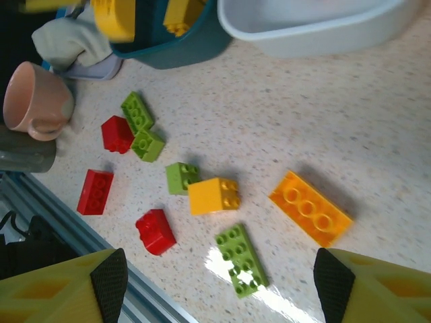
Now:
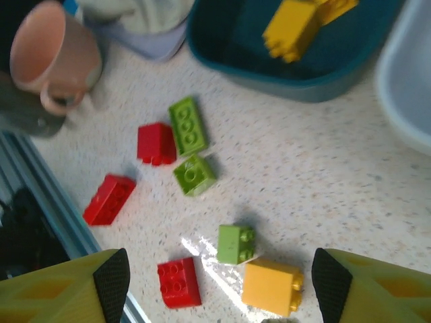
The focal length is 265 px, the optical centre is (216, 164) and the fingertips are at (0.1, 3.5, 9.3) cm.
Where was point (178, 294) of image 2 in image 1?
[155, 239]
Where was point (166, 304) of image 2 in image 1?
[151, 252]
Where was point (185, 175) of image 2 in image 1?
[139, 145]
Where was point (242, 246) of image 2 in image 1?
[184, 176]
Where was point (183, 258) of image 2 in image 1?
[153, 209]
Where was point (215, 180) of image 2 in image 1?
[163, 143]
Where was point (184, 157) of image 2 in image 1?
[137, 135]
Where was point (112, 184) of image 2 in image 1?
[92, 175]
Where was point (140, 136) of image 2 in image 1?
[103, 131]
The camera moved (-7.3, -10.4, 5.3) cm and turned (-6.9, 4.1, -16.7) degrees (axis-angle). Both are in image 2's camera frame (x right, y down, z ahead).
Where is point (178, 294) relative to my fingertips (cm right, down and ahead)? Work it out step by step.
Same point in image 1: (155, 239)
Lens distortion: small
With the camera's turn undone = (155, 239) rotated by (6.9, -4.1, 16.7) degrees = (122, 184)
Parallax in y = 184 - 294 = -110 px
Pixels from centre = 184 - 164 = 20 px
Depth = (focal length · move down - pixels from centre · move ahead) / parallax = (265 · (-10.4) - 20 · 5.3) / (-110) = (-2756 - 106) / (-110) = -2862 / (-110) = 26.0 cm
Right of the camera ≈ -3.8 cm
Down from the camera ≈ 13.0 cm
From the fingertips = (right, down, depth) - fingertips = (-3.8, 13.0, 26.0) - (0.1, 3.5, 9.3) = (-3.9, 9.5, 16.7) cm
Would closing now pinch that exact spot? no
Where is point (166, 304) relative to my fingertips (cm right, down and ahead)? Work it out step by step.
Same point in image 1: (151, 252)
Lens distortion: small
With the camera's turn undone = (151, 252) rotated by (6.9, -4.1, 16.7) degrees = (115, 195)
Parallax in y = 195 - 304 = -109 px
Pixels from centre = 195 - 164 = 31 px
Depth = (focal length · move down - pixels from centre · move ahead) / parallax = (265 · (-10.4) - 31 · 5.3) / (-109) = (-2756 - 164.3) / (-109) = -2920.3 / (-109) = 26.8 cm
Right of the camera ≈ -5.1 cm
Down from the camera ≈ 14.4 cm
From the fingertips = (right, down, depth) - fingertips = (-5.1, 14.4, 26.8) - (0.1, 3.5, 9.3) = (-5.2, 10.9, 17.5) cm
Would closing now pinch that exact spot? no
